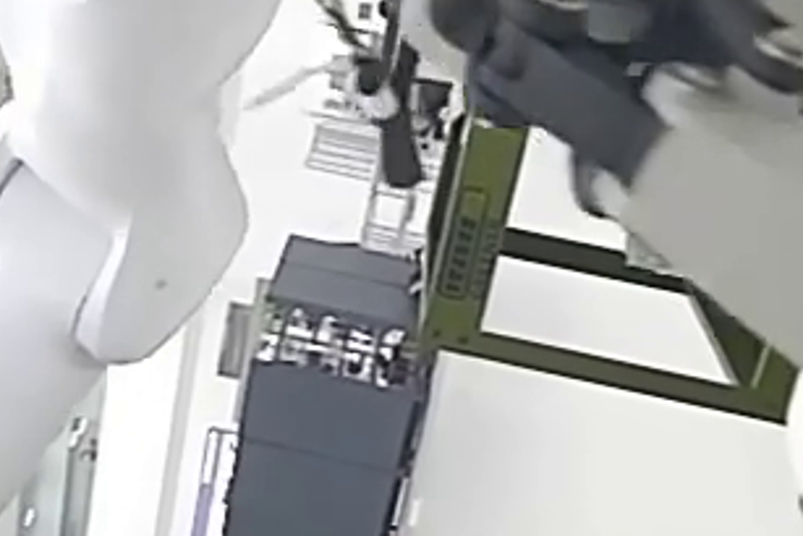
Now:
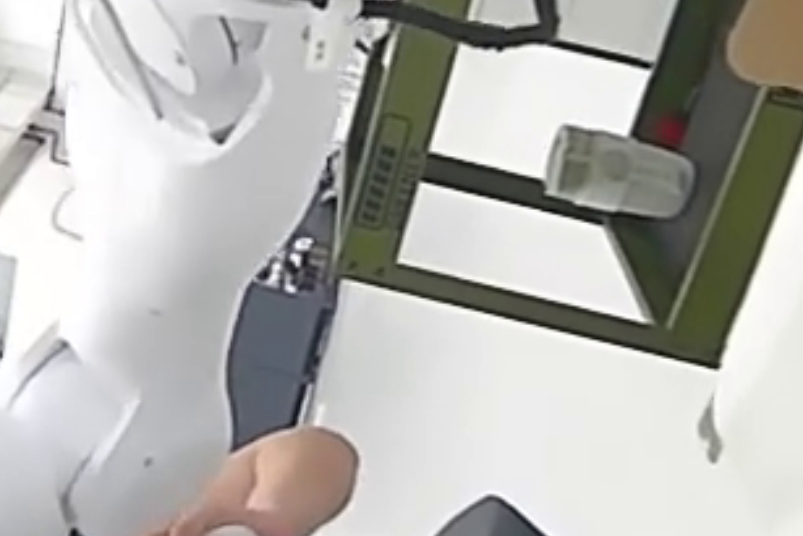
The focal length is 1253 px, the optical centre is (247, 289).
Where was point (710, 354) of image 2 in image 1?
[782, 408]
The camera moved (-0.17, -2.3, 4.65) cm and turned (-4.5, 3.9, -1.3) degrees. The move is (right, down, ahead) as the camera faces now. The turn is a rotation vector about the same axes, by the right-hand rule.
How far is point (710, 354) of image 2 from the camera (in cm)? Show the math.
In image 1: (782, 408)
Lens distortion: too large to triangulate
Depth ~ 115.4 cm
